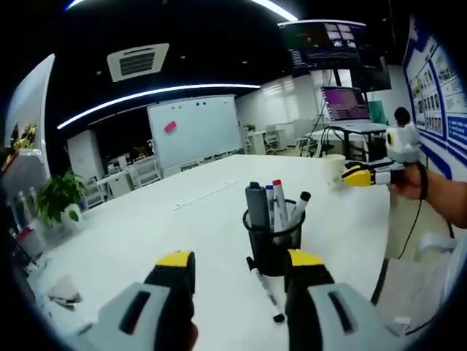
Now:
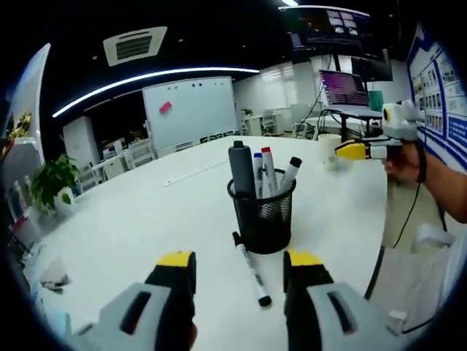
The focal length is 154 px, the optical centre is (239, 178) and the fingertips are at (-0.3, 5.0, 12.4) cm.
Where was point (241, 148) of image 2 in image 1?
[257, 189]
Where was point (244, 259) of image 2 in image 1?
[259, 282]
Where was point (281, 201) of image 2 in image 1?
[292, 232]
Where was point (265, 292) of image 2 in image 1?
[278, 310]
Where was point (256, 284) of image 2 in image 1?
[270, 304]
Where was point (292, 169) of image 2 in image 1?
[303, 203]
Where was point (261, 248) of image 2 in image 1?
[273, 271]
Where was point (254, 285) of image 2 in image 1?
[268, 304]
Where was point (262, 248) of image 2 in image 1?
[274, 271]
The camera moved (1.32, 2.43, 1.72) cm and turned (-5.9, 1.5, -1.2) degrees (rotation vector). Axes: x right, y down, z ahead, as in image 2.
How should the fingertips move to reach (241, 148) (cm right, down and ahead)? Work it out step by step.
In image 1: (257, 189)
Lens distortion: small
Corrected for the turn = (257, 189) rotated by (5.9, -1.5, 1.2) degrees = (253, 173)
Parallax in y = 173 - 148 = 25 px
Pixels from centre = 173 - 178 = -5 px
Depth = (focal length · move down - pixels from centre · move ahead) / parallax = (154 · 2.43 - (-5) · 1.72) / 25 = (374.22 - (-8.6)) / 25 = 382.82 / 25 = 15.3 cm
Right of the camera = (x - centre x) · depth / focal length = (241 - 239) · 15.3 / 154 = 0.2 cm
Down from the camera = (y - centre y) · depth / focal length = (148 - 178) · 15.3 / 154 = -3.0 cm
From the fingertips = (right, down, depth) - fingertips = (0.2, -3.0, 15.3) - (-0.3, 5.0, 12.4) = (0.5, -8.0, 2.9) cm
If I closed now, would that point be between the fingertips? no
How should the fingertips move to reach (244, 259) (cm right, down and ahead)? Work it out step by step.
In image 1: (259, 282)
Lens distortion: too large to triangulate
Depth by eye ≈ 18.2 cm
Right of the camera ≈ 0.7 cm
Down from the camera ≈ 10.7 cm
From the fingertips = (right, down, depth) - fingertips = (0.7, 10.7, 18.2) - (-0.3, 5.0, 12.4) = (1.0, 5.7, 5.8) cm
If I closed now, would that point be between the fingertips? no
